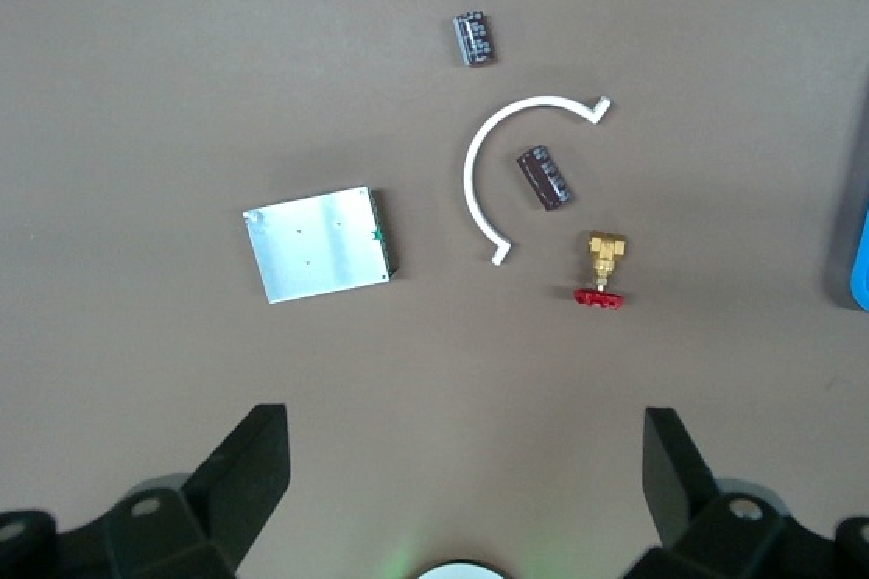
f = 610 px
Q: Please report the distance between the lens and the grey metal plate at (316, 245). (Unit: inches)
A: 23.8 inches
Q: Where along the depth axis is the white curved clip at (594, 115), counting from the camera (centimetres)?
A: 58.8 centimetres
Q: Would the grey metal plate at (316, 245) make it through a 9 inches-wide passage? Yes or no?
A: Yes
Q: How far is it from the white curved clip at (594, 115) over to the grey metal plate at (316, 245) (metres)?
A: 0.303 metres
